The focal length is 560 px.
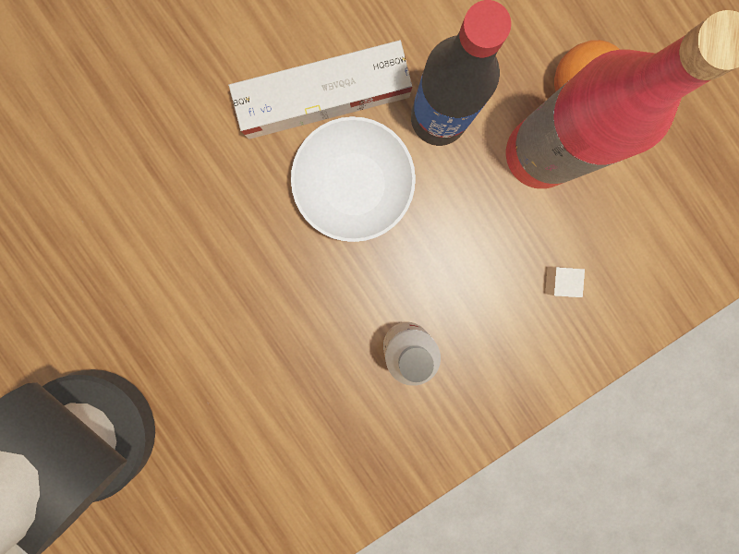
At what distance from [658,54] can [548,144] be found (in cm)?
13.6

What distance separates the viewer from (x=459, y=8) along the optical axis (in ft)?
1.908

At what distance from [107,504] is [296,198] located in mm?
383

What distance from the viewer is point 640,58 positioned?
1.165 feet

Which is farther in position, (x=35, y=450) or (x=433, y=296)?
(x=433, y=296)

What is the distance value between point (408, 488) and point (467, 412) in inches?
4.07

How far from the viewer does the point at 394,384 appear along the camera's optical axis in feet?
1.947

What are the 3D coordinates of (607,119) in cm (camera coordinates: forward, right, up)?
(37.8, 16.0, 10.6)

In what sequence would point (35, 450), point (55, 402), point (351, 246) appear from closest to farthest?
1. point (35, 450)
2. point (55, 402)
3. point (351, 246)

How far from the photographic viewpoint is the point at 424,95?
47.0 cm

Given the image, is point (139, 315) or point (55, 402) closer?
point (55, 402)

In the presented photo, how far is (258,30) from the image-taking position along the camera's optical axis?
22.87 inches

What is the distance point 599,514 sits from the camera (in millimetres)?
1330

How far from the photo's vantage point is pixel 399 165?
22.23 inches

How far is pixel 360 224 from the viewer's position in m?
0.574

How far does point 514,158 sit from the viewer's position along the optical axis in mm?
557

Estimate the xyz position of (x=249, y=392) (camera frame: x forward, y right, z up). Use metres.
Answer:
(0.593, -0.126, -0.123)

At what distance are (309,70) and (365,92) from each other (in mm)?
58

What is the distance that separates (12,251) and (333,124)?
1.189ft

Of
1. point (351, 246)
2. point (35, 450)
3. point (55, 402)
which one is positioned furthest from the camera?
point (351, 246)

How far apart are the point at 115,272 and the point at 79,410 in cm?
14.2

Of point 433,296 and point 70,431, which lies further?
point 433,296

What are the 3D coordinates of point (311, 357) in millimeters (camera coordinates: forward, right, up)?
(592, -61, -85)
